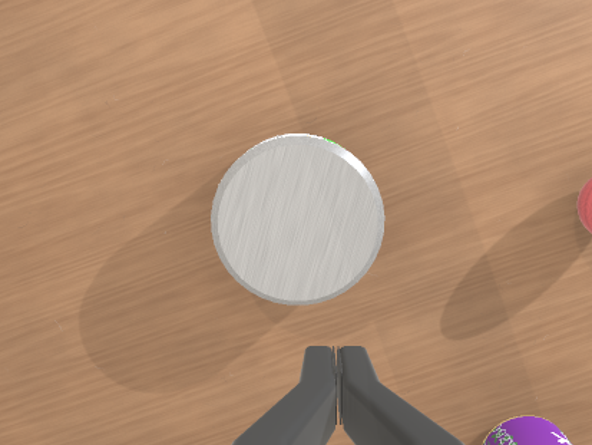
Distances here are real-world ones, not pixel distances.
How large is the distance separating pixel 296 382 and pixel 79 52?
219mm

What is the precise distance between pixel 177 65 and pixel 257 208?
0.089 m

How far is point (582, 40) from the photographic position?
239 mm

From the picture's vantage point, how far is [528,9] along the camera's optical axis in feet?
0.773

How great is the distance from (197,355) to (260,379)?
40mm

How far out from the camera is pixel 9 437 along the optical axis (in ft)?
0.955

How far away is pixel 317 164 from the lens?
219 millimetres

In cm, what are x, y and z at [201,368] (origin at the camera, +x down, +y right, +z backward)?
(8.6, -5.6, -28.1)

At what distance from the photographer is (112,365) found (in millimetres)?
280

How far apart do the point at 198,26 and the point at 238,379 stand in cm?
20.0

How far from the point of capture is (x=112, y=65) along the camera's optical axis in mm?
242

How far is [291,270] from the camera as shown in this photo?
9.07 inches

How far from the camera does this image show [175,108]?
0.810 feet

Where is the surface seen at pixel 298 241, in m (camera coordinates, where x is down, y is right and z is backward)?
(0.009, 0.001, -0.227)

